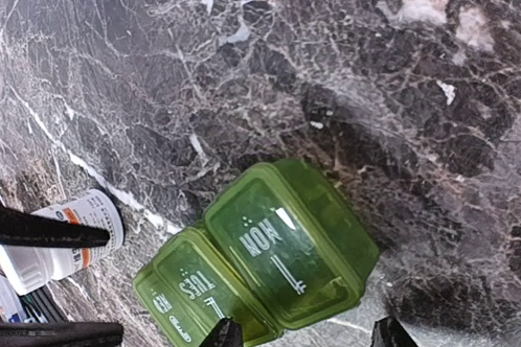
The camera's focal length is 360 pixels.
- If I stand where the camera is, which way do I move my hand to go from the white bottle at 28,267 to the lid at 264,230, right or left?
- Right.
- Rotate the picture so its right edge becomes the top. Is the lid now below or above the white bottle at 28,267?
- Above.
